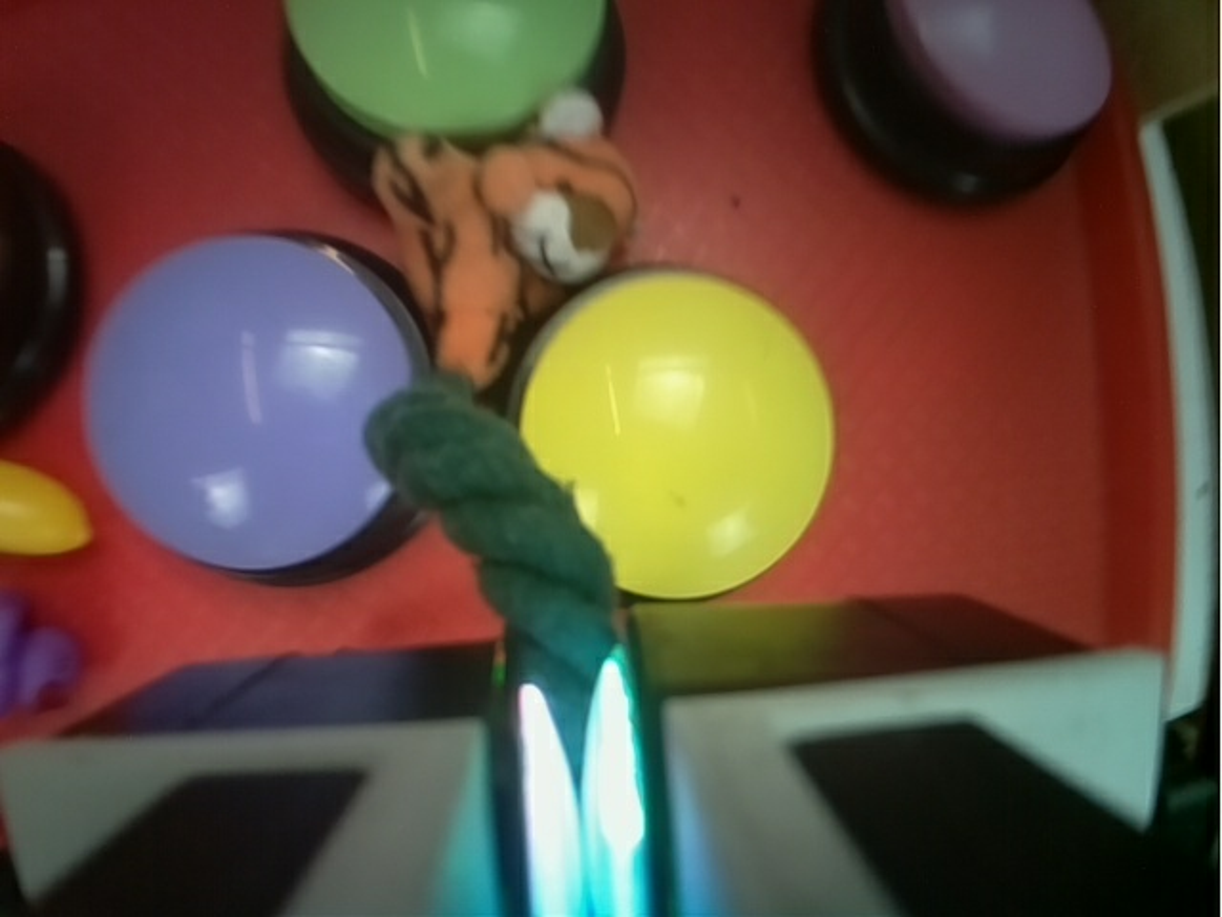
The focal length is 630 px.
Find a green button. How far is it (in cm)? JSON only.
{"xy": [405, 65], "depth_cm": 12.5}
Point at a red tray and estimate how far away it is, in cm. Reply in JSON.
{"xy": [990, 342], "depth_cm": 18.2}
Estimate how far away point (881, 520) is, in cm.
18.0
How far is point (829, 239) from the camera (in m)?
0.175
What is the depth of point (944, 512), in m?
0.183
